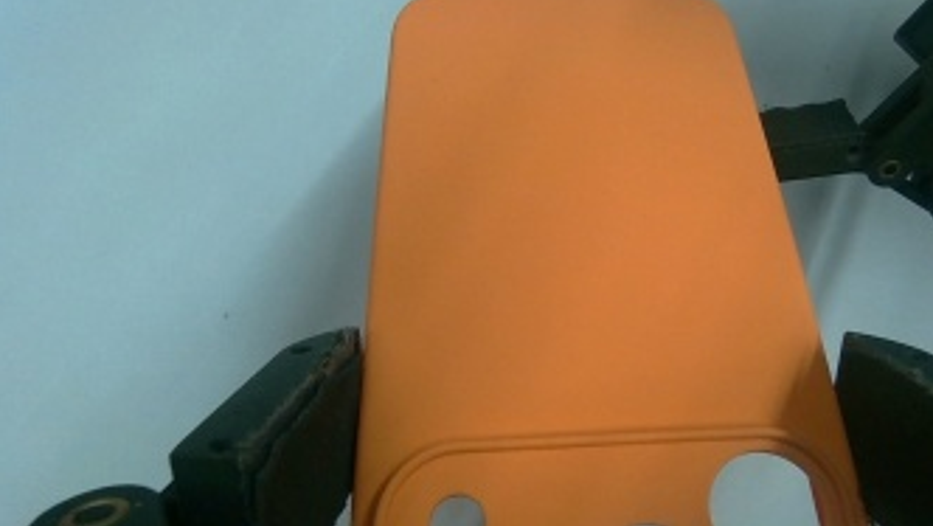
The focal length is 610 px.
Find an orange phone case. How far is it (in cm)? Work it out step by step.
Pixel: (597, 361)
Edge pixels: (366, 326), (816, 326)
Span in pixels = 816 - 366 = 450 px
Physical span ≈ 6.8 cm
Depth = focal length · physical span / span in pixels = 610 · 6.8 / 450 = 9.2 cm
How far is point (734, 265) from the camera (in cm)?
9.7
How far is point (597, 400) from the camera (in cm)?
8.7
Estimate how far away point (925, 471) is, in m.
0.075
